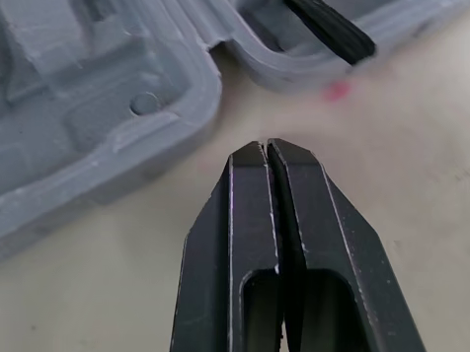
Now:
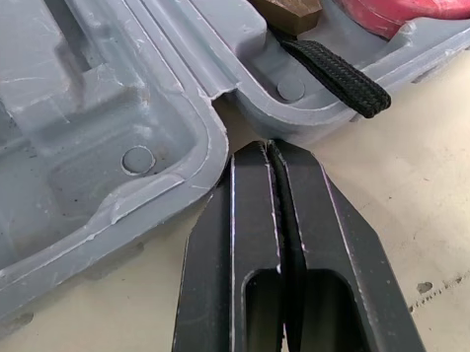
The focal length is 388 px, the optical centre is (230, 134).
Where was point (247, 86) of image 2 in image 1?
[241, 35]
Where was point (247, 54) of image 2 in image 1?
[247, 6]
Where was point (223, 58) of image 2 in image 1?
[220, 9]
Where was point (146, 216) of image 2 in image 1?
[142, 149]
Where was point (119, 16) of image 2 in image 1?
out of view
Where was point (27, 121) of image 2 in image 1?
[43, 66]
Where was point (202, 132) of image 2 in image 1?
[197, 77]
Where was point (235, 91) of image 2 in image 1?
[232, 40]
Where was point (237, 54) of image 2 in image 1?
[236, 6]
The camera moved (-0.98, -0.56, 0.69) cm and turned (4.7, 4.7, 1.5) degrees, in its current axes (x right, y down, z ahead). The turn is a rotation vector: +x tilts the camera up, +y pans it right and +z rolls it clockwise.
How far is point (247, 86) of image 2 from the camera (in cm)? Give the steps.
In image 1: (241, 35)
Lens distortion: small
Without the rotation = (241, 35) rotated by (-4.7, -4.7, -1.5) degrees = (207, 68)
Parallax in x = 207 - 247 = -40 px
Pixels from centre = 207 - 230 = -23 px
Depth = (focal length * move right - pixels from centre * move ahead) / parallax = (388 * (-0.98) - (-23) * 0.69) / (-40) = (-380.24 - (-15.87)) / (-40) = -364.37 / (-40) = 9.1 cm
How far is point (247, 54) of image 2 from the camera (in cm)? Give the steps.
In image 1: (247, 6)
Lens distortion: small
Without the rotation = (247, 6) rotated by (-4.7, -4.7, -1.5) degrees = (212, 40)
Parallax in x = 212 - 247 = -35 px
Pixels from centre = 212 - 230 = -18 px
Depth = (focal length * move right - pixels from centre * move ahead) / parallax = (388 * (-0.98) - (-18) * 0.69) / (-35) = (-380.24 - (-12.42)) / (-35) = -367.82 / (-35) = 10.5 cm
